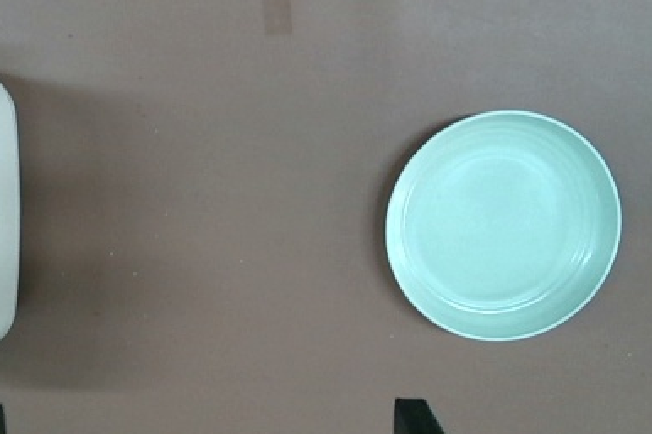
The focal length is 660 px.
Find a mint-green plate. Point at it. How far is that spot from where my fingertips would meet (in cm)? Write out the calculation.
Where the fingertips would meet: at (204, 416), depth ≈ 16.4 cm
Mint-green plate: at (504, 220), depth ≈ 56.6 cm
Ahead = object depth − fingertip depth = 56.6 − 16.4 = 40.2 cm
Right of the fingertips ≈ 23.5 cm
Down from the fingertips ≈ -1.8 cm
Distance = √(ahead² + right² + down²) = √(40.2² + 23.5² + (-1.8)²) = 46.6 cm
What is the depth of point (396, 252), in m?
0.558
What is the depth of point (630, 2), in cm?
55.0
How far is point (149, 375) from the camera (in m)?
0.595
